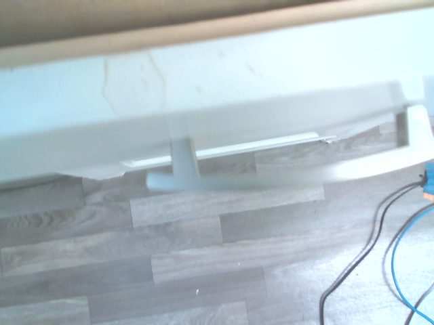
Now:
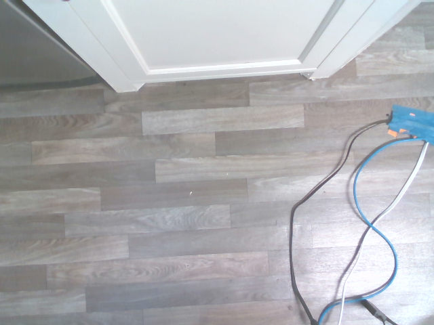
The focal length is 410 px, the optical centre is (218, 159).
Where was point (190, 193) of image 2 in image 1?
[197, 291]
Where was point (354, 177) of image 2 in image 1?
[390, 254]
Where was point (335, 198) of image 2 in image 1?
[370, 280]
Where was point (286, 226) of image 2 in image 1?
[315, 321]
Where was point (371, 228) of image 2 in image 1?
[415, 313]
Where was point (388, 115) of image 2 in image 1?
[421, 176]
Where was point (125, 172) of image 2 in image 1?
[115, 274]
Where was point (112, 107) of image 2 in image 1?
[94, 198]
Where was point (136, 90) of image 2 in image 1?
[121, 175]
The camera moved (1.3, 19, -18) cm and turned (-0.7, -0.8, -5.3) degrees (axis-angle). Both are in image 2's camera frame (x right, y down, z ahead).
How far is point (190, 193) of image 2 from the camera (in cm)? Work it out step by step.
Match in image 1: (197, 291)
Lens distortion: small
With the camera's turn undone = (197, 291) rotated by (0.7, 0.8, 5.3) degrees = (191, 283)
Disparity in y = 283 − 193 = 90 px
Pixels from centre = 283 − 159 = 124 px
Depth = (focal length × move down − pixels from centre × move ahead) ÷ disparity = (410 × 19 − 124 × (-18)) ÷ 90 = (7790 − (-2232)) ÷ 90 = 10022 ÷ 90 = 111.4 cm
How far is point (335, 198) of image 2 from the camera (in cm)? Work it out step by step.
Match in image 1: (370, 280)
Lens distortion: small
With the camera's turn undone = (370, 280) rotated by (0.7, 0.8, 5.3) degrees = (364, 289)
Disparity in y = 289 − 198 = 91 px
Pixels from centre = 289 − 159 = 130 px
Depth = (focal length × move down − pixels from centre × move ahead) ÷ disparity = (410 × 19 − 130 × (-18)) ÷ 91 = (7790 − (-2340)) ÷ 91 = 10130 ÷ 91 = 111.3 cm
